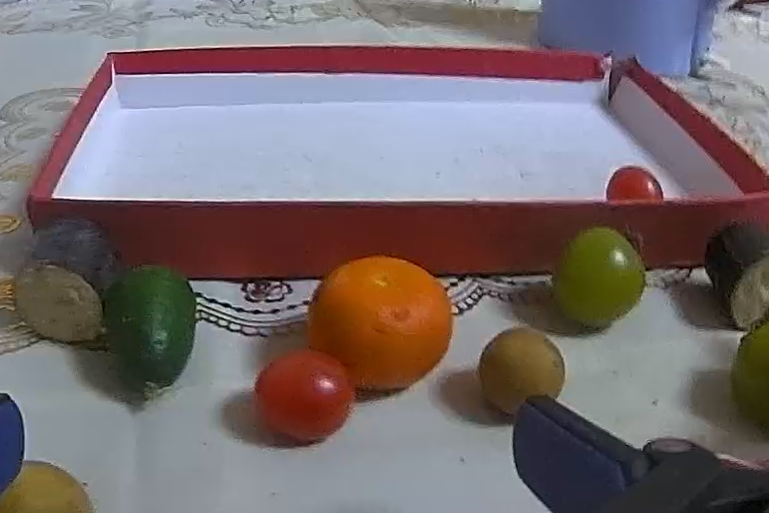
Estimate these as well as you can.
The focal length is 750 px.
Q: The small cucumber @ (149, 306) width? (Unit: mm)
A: 27mm
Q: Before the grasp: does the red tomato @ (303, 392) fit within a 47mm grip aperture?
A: yes
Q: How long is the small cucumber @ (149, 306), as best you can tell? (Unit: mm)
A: 39mm
